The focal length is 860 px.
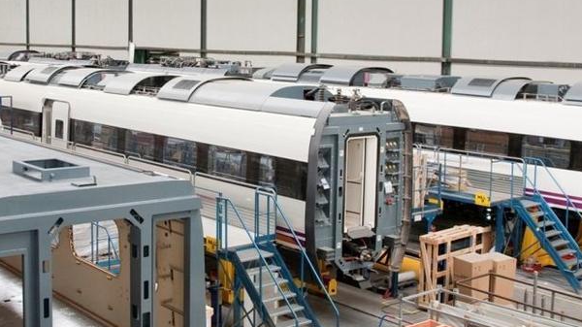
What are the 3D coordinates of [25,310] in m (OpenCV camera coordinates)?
(-1.96, 1.08, 6.26)

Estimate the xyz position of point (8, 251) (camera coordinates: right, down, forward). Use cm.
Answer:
(-210, 66, 627)

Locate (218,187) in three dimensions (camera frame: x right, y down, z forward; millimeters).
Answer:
(-1292, 430, 15289)

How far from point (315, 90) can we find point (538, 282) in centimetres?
574

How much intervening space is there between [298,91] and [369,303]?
12.9 feet

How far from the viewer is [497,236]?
17802 mm

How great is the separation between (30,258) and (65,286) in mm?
2424

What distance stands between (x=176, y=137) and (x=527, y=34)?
10447mm

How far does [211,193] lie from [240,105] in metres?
1.65

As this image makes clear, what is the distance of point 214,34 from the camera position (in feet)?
102

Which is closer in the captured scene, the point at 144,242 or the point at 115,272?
the point at 144,242

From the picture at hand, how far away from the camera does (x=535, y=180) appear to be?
17.6 meters

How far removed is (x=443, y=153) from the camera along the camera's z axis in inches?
745

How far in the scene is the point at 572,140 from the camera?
1721 cm

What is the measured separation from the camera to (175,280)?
731 centimetres

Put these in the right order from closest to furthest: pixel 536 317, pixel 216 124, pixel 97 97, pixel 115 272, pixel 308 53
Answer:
pixel 115 272 → pixel 536 317 → pixel 216 124 → pixel 97 97 → pixel 308 53

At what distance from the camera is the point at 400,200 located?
14728 millimetres

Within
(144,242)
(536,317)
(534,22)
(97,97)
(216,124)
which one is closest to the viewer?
(144,242)

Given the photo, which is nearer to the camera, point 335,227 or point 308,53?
point 335,227

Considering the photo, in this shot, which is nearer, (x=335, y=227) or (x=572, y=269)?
(x=335, y=227)

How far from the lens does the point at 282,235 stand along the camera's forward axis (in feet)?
47.4

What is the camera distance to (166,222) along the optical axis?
7288mm

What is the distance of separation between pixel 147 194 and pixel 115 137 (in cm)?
1109
